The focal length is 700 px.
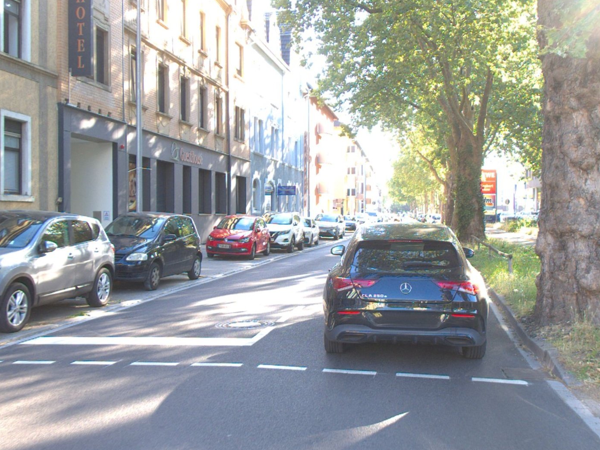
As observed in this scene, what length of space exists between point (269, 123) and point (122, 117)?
23128mm

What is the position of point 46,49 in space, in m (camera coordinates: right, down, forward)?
(-6.88, -4.52, 18.89)

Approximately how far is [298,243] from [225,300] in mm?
18482

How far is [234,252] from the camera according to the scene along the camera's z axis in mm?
23561

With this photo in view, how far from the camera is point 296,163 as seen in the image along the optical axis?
56.6m

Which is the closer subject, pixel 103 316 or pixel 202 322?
pixel 202 322

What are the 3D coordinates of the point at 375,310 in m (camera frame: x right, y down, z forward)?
(0.73, 0.79, 6.72)

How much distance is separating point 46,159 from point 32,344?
36.0 ft

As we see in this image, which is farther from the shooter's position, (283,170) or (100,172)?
(283,170)

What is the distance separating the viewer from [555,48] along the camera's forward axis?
7.09 meters

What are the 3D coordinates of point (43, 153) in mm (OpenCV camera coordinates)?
(-6899, -1839, 18815)

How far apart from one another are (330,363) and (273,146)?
40.9m

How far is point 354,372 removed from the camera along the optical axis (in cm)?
695

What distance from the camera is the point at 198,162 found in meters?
31.2

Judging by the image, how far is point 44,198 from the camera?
18765mm

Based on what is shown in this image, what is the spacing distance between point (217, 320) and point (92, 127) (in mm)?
12475

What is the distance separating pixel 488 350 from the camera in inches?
285

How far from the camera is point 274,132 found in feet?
156

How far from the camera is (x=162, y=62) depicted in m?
27.2

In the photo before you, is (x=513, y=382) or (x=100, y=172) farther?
(x=100, y=172)

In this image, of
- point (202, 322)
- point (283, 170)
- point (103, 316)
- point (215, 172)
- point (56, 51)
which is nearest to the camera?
point (202, 322)

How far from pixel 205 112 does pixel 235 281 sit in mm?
17841

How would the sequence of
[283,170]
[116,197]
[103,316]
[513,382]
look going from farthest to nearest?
1. [283,170]
2. [116,197]
3. [103,316]
4. [513,382]
